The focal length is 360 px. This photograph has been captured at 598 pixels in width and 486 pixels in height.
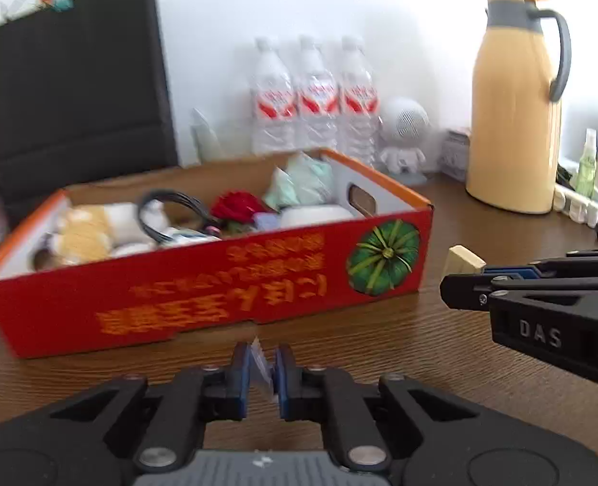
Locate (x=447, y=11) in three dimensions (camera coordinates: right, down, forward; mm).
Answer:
(273, -412, 500)

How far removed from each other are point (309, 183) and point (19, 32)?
0.429 meters

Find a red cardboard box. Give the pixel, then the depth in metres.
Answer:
(216, 297), 0.220 metres

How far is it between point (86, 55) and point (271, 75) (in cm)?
24.7

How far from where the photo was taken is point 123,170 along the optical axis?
1.300 feet

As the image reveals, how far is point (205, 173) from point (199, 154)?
99mm

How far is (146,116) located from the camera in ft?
1.238

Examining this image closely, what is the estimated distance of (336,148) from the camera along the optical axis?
0.520 meters

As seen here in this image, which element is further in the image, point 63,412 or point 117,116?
point 117,116

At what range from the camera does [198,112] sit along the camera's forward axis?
49.6 centimetres

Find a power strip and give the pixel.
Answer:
(587, 201)

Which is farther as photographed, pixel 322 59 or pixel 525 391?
pixel 322 59

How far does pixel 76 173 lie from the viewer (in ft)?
1.260

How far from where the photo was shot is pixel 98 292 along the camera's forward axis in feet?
0.635

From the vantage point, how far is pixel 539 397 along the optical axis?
0.165 meters

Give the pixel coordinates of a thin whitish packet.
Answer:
(260, 365)

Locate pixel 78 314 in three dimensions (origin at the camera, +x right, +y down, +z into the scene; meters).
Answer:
(-0.141, 0.045, 0.196)

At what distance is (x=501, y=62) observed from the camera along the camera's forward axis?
14.59 inches

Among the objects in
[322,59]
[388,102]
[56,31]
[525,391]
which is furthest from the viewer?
[388,102]

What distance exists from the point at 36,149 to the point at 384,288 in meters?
0.438
